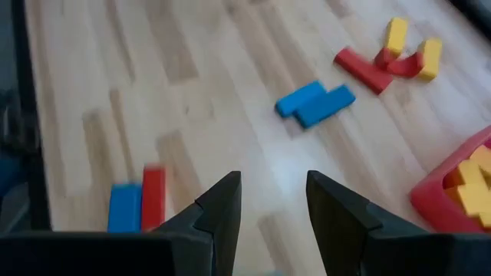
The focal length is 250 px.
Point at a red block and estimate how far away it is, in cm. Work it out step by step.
Position in the image: (376, 79)
Edges: (340, 51), (385, 87)
Size in the image = sqrt((385 - 340)**2 + (87 - 51)**2) = 58 px
True size ~ 8.8 cm
Distance = focal length * true size / size in the image = 250 * 8.8 / 58 = 37.9 cm
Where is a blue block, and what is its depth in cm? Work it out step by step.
Position in the image: (288, 103)
Edges: (277, 111), (323, 86)
Size in the image = sqrt((323 - 277)**2 + (111 - 86)**2) = 52 px
True size ~ 7.9 cm
Distance = focal length * true size / size in the image = 250 * 7.9 / 52 = 38.0 cm
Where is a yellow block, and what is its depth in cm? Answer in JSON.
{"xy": [397, 25], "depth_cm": 41.8}
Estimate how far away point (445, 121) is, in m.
0.370
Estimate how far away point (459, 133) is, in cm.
36.4
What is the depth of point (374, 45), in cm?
41.9
